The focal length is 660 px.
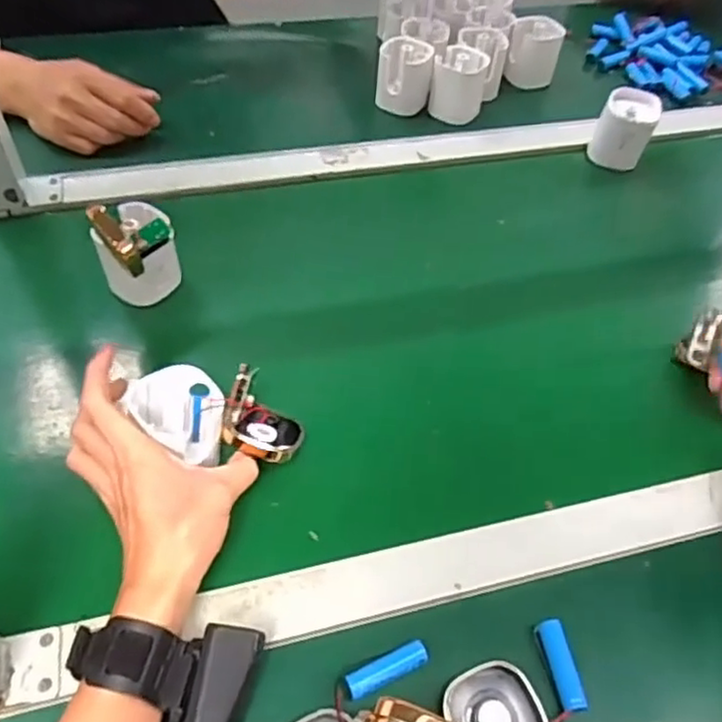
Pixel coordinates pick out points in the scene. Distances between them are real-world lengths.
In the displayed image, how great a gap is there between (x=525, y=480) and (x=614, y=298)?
0.195 metres

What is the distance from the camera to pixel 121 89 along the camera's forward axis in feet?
2.168

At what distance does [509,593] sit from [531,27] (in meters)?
0.677

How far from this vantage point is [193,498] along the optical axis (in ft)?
1.293

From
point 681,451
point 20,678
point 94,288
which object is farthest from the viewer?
point 94,288

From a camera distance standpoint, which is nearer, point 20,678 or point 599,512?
point 20,678

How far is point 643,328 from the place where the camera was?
602mm

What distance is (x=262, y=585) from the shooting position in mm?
421

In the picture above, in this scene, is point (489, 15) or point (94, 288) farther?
point (489, 15)

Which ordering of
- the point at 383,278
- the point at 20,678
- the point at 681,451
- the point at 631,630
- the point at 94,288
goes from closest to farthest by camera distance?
the point at 20,678
the point at 631,630
the point at 681,451
the point at 94,288
the point at 383,278

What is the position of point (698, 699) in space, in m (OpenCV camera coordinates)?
(0.208, 0.208, 0.407)

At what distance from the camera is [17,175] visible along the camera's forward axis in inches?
24.28

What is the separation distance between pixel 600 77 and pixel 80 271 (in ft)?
2.318

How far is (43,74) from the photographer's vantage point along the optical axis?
26.62 inches

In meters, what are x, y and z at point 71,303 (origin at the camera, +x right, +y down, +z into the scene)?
(-0.270, -0.054, 0.616)

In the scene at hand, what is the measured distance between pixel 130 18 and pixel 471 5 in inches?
18.95

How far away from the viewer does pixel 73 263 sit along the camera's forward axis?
2.088ft

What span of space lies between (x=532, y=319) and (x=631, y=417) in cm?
13.5

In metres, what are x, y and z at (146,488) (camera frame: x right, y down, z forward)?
(-0.127, 0.075, 0.390)

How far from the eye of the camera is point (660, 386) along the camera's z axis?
0.585 metres

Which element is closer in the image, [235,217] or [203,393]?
[203,393]

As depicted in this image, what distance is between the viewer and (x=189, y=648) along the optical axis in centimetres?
36.1

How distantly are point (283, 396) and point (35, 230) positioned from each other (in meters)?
0.290
